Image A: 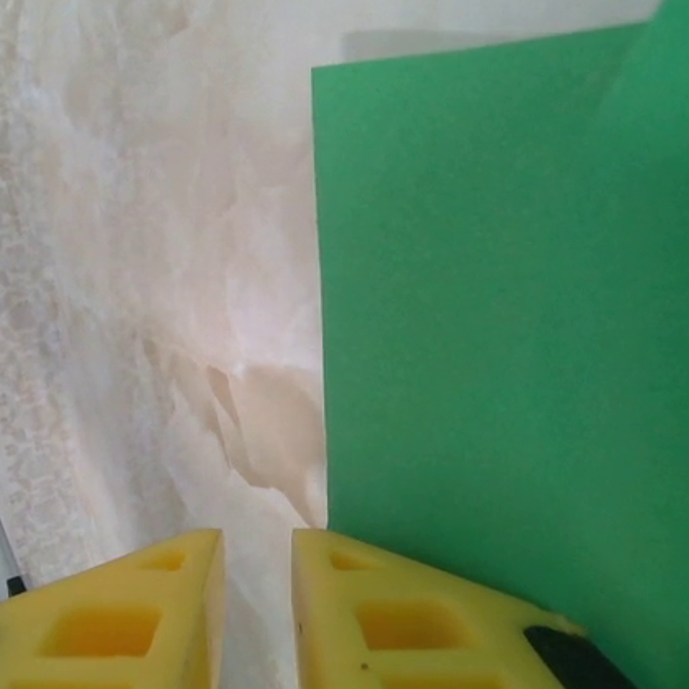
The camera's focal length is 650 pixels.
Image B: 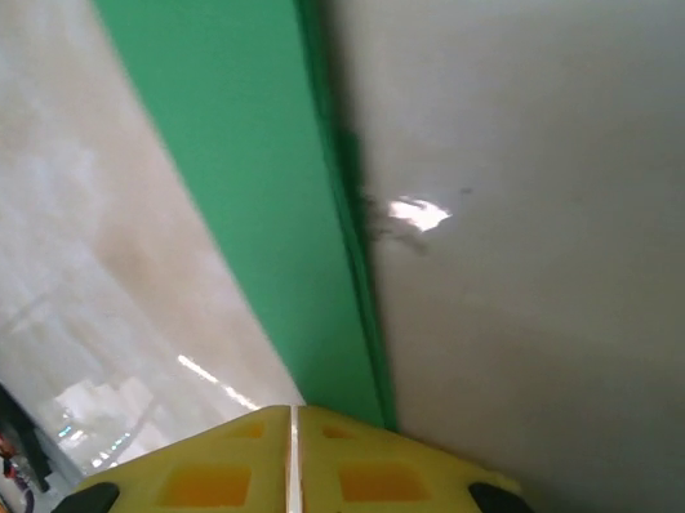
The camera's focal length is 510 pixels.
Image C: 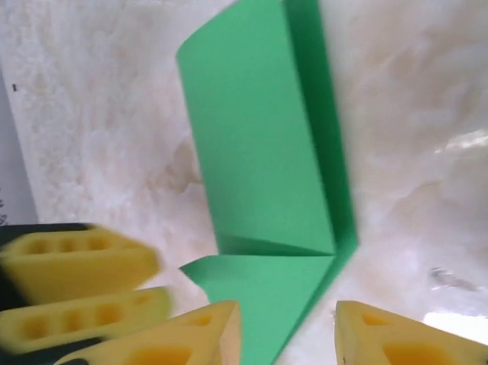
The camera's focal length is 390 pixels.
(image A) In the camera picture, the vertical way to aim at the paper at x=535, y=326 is up.
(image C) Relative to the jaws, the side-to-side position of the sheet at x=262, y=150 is 0.01 m left.
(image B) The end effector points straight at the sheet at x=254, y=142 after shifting 0.01 m left and 0.05 m up.
